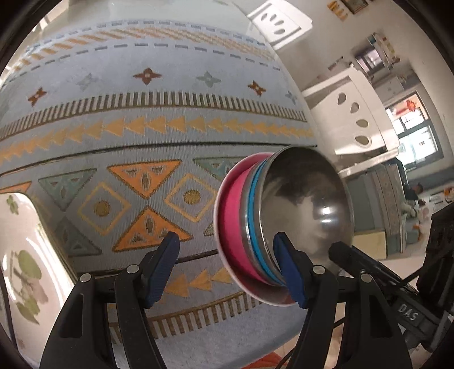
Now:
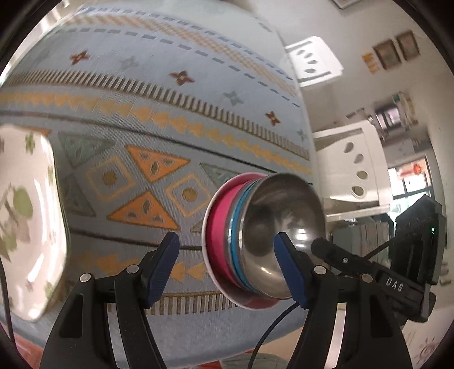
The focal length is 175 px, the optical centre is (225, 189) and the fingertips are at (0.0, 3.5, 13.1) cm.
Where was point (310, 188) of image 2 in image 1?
[317, 152]
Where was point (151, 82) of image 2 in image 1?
[115, 91]
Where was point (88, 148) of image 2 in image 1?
[71, 184]
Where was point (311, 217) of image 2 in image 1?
[331, 189]
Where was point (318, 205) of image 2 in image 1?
[333, 172]
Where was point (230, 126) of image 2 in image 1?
[214, 109]
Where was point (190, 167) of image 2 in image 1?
[184, 167]
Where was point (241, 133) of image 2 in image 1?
[227, 114]
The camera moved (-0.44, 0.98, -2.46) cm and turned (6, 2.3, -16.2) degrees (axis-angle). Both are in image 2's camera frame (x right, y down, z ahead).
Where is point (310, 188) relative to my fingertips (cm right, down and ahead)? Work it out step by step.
In image 1: (317, 152)
Lens distortion: too large to triangulate
Depth: about 16.6 cm
Right of the camera: about 8.8 cm
Down from the camera: about -0.2 cm
From the fingertips = (right, down, depth) - fingertips = (8.8, -0.2, 16.6) - (0.0, 3.5, 13.1) = (8.8, -3.7, 3.5) cm
Would the fingertips close on that exact spot? no
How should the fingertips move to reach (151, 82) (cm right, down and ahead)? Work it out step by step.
In image 1: (115, 91)
Lens distortion: too large to triangulate
Depth: about 20.9 cm
Right of the camera: about -11.1 cm
Down from the camera: about -16.2 cm
From the fingertips = (right, down, depth) - fingertips = (-11.1, -16.2, 20.9) - (0.0, 3.5, 13.1) = (-11.1, -19.7, 7.8) cm
Would the fingertips close on that exact spot? no
